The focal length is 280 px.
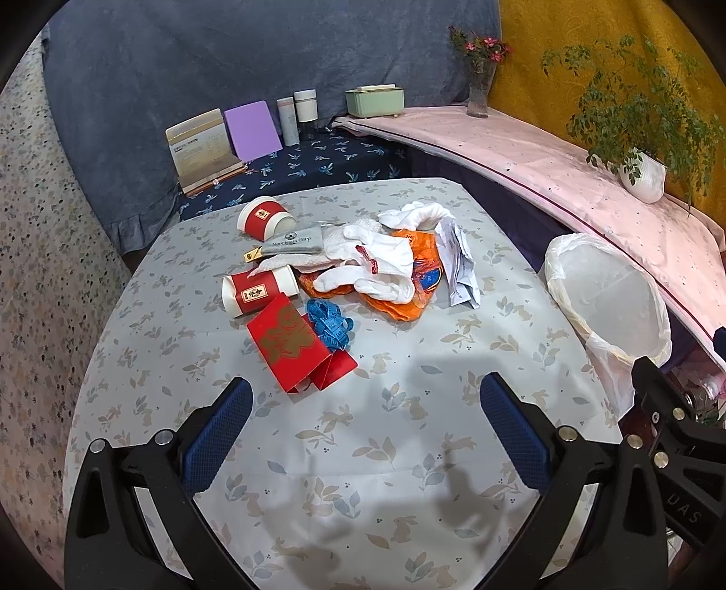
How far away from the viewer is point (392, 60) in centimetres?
83.2

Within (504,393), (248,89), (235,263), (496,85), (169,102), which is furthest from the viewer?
(496,85)

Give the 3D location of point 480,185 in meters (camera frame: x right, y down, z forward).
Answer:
(0.327, -0.307, 0.692)

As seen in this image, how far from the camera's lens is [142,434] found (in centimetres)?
20.3

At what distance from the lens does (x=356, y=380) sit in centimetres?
24.9

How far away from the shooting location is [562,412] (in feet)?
0.65

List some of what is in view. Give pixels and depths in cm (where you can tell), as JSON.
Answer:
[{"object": "floral tabletop", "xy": [408, 454], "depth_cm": 19.8}, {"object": "limp orange plastic bag", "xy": [419, 276]}]

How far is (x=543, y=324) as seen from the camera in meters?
0.27

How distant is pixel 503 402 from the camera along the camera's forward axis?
88 mm

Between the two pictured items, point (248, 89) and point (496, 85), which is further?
point (496, 85)

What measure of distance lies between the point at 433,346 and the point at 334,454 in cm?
13.9

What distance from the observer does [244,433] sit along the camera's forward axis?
0.21 m

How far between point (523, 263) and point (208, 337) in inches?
16.48

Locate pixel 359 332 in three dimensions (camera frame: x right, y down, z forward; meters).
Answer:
(-0.005, 0.039, 0.287)

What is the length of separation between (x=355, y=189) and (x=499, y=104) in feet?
3.40

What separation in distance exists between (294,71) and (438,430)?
1118 millimetres

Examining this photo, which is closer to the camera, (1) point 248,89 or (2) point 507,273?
(2) point 507,273

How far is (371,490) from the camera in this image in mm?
178
